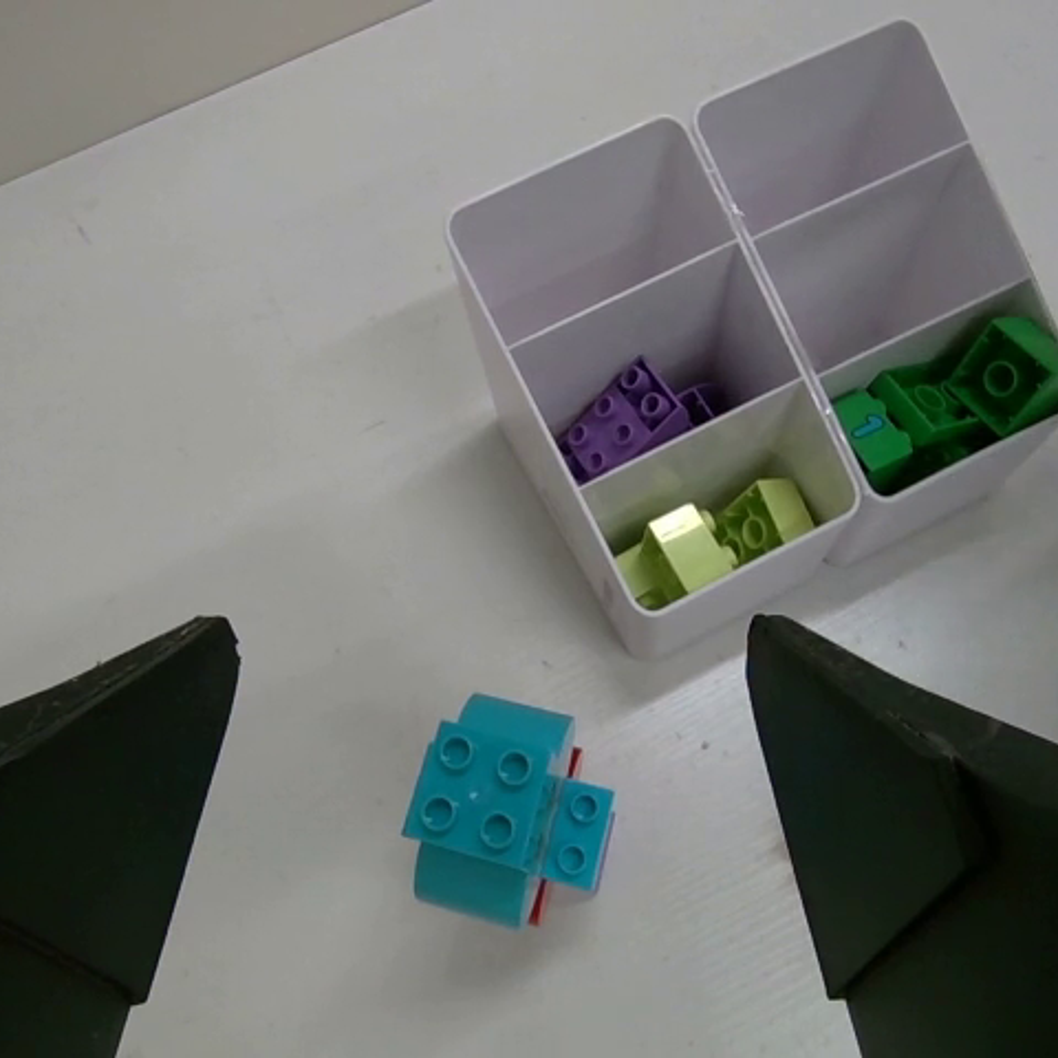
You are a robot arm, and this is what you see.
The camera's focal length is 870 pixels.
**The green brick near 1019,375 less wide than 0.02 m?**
No

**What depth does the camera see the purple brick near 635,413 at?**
0.339 m

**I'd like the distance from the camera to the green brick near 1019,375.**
0.310 m

